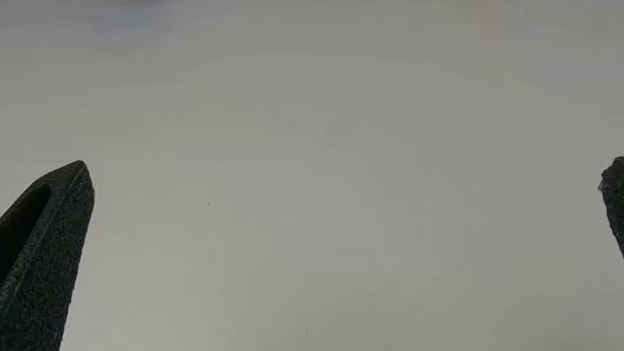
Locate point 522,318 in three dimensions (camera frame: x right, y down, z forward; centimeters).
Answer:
(8.3, 5.6, 25.5)

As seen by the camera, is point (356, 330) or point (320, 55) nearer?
point (356, 330)

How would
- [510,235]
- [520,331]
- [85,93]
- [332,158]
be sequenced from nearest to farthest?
[520,331]
[510,235]
[332,158]
[85,93]

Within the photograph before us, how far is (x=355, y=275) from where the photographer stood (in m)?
0.278

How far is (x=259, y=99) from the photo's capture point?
388 mm

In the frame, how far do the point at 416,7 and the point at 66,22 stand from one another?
0.850 ft

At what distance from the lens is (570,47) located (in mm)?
415

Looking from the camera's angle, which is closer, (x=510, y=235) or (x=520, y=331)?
(x=520, y=331)

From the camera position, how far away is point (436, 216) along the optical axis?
11.92 inches

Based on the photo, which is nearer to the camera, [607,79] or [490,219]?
[490,219]

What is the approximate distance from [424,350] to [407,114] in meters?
0.158

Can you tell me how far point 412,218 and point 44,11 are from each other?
357 mm

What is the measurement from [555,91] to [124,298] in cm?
26.4

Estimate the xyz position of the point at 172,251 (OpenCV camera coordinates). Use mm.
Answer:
(-64, 35, 294)

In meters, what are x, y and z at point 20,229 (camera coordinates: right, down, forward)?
(-0.044, 0.008, 0.098)

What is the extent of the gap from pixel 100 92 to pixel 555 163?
270 millimetres

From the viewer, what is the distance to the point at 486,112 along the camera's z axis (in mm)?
365

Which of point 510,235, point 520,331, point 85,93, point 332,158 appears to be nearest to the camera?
point 520,331

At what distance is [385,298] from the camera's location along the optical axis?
0.267 meters

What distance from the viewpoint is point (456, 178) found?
1.059 feet

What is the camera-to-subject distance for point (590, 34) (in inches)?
16.84

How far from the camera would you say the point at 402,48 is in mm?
424
